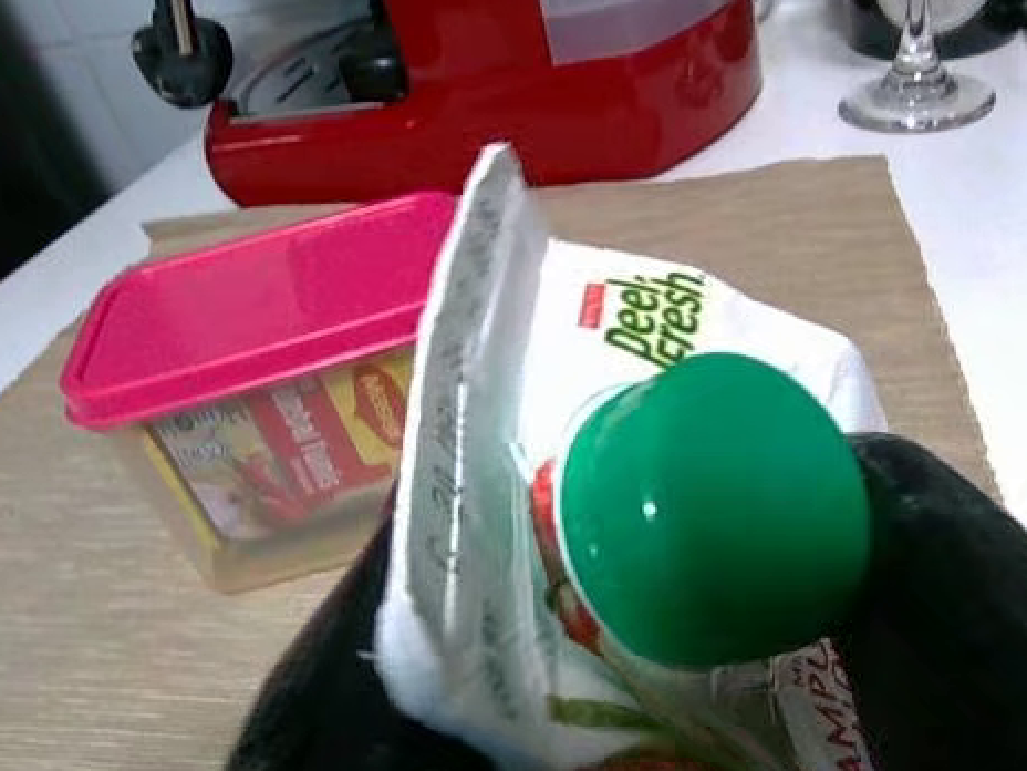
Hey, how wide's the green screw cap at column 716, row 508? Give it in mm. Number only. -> 25
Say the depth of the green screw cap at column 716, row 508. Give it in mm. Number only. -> 68
